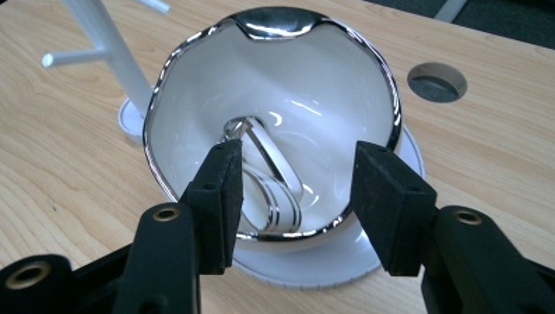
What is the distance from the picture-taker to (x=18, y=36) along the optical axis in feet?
1.210

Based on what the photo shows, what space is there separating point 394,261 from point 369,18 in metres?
0.312

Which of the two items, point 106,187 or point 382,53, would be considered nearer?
point 106,187

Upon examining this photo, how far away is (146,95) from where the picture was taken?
0.246 meters

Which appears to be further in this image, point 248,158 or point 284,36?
point 248,158

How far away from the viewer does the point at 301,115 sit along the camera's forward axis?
0.212 meters

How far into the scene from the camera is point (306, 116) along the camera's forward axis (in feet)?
0.690

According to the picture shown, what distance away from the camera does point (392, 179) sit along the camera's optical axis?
8.1 centimetres

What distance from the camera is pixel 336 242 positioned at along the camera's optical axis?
19.4cm

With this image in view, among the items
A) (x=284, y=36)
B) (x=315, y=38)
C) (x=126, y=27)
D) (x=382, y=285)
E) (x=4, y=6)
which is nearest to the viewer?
(x=284, y=36)

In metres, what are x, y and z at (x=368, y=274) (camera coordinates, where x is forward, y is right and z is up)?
(0.195, 0.058, -0.075)

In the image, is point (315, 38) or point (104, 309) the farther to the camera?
point (315, 38)

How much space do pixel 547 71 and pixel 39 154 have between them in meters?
0.459

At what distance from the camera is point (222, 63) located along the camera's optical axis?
7.67 inches

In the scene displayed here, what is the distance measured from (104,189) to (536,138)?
0.344 metres

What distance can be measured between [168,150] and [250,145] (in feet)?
0.157

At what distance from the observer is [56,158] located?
266 mm

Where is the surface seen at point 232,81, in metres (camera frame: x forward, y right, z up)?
(0.210, -0.031, 0.052)

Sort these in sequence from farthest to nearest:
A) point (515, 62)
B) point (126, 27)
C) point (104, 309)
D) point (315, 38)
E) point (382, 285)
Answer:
point (126, 27), point (515, 62), point (382, 285), point (315, 38), point (104, 309)

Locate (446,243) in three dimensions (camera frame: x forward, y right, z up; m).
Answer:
(0.066, 0.037, -0.019)

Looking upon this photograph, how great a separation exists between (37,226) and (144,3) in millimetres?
190

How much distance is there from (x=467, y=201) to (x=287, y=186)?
0.142 meters

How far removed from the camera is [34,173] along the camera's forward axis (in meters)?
0.259
